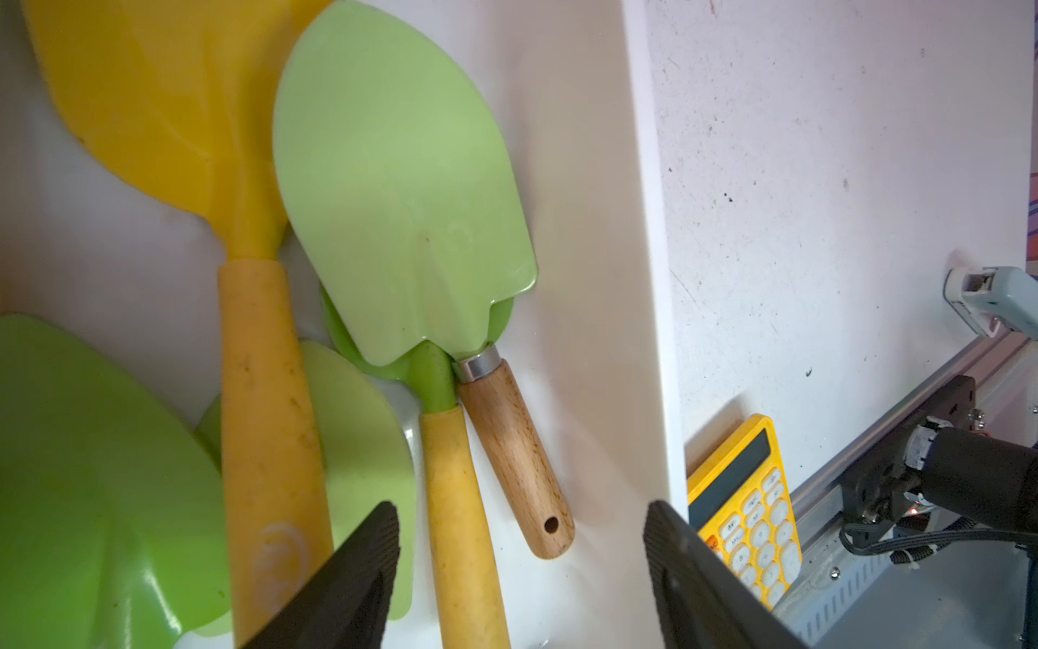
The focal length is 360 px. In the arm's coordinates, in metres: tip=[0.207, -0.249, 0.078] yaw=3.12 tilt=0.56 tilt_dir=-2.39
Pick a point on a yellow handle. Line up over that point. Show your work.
Yellow handle: pixel (270, 393)
Where the gripper would land: (473, 455)
Gap right in the picture ≈ -0.059 m
Gap up in the picture ≈ 0.032 m
Picture right, in the arm's axes = (cos(yaw), sin(yaw)) = (cos(3.12), sin(3.12)) = (-1.000, 0.022)
Picture up, in the arm's axes = (-sin(yaw), cos(yaw)) = (-0.022, -1.000)
Move = gap right × picture right + gap up × picture up = -0.059 × (-1.000, 0.022) + 0.032 × (-0.022, -1.000) = (0.058, -0.033) m
Goal = tip + move = (0.207, -0.249) + (0.058, -0.033) = (0.265, -0.282) m
Distance to move = √(0.058² + (-0.033)²) = 0.067 m
Lined up before the move (within 0.02 m)? 0.067 ≥ 0.02, so no
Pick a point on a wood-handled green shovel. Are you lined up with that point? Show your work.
Wood-handled green shovel: pixel (404, 185)
Where the gripper would land: (473, 455)
Gap right in the picture ≈ -0.022 m
Gap up in the picture ≈ 0.088 m
Picture right, in the arm's axes = (cos(yaw), sin(yaw)) = (cos(3.12), sin(3.12)) = (-1.000, 0.022)
Picture up, in the arm's axes = (-sin(yaw), cos(yaw)) = (-0.022, -1.000)
Move = gap right × picture right + gap up × picture up = -0.022 × (-1.000, 0.022) + 0.088 × (-0.022, -1.000) = (0.020, -0.088) m
Goal = tip + move = (0.207, -0.249) + (0.020, -0.088) = (0.227, -0.337) m
Distance to move = √(0.020² + (-0.088)²) = 0.090 m
Lined up (within 0.02 m)? 0.090 ≥ 0.02, so no
